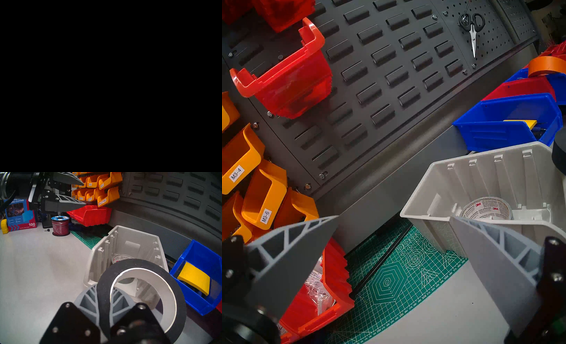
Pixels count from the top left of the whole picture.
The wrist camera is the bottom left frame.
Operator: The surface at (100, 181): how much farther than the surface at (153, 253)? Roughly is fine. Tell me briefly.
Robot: Approximately 142 mm.
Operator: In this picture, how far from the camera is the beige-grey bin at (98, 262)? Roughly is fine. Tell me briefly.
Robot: 213 mm or so.
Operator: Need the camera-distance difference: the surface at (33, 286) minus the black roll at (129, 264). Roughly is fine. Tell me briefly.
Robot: Roughly 94 mm.
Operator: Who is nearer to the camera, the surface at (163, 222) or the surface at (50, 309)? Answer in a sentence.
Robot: The surface at (50, 309) is closer.
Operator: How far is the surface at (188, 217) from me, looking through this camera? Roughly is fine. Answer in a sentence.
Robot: The depth is 273 mm.
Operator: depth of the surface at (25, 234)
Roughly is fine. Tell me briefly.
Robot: Depth: 451 mm.
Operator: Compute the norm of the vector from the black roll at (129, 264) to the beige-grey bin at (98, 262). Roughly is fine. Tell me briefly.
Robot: About 99 mm.
